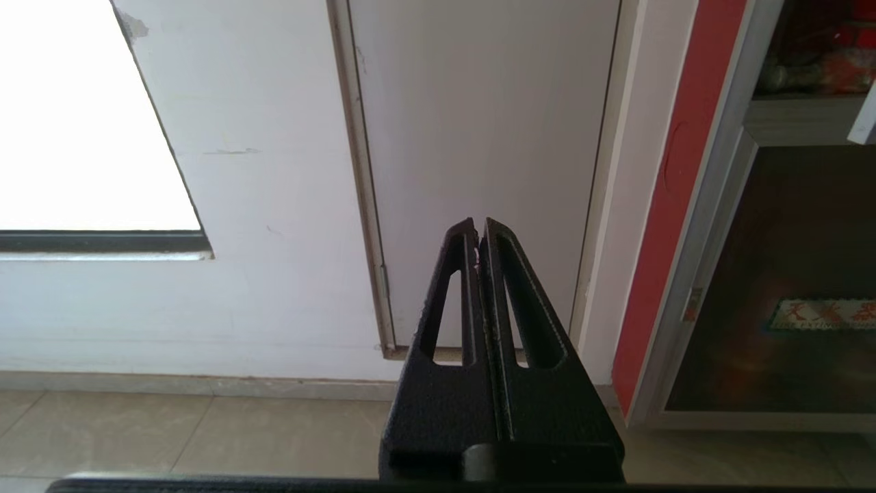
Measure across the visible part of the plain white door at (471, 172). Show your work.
Actual size ≈ 50.5 cm
Opposite edges: (372, 172), (593, 172)
Apparent size = 593 - 372 = 221 px
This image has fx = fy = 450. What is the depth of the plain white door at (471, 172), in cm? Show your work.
Depth = focal length * actual size / apparent size = 450 * 50.5 / 221 = 102.8 cm
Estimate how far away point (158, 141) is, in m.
1.10
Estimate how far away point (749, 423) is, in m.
1.10
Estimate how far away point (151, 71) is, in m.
0.93
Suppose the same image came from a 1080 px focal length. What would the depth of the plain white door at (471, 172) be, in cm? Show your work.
Depth = focal length * actual size / apparent size = 1080 * 50.5 / 221 = 246.8 cm
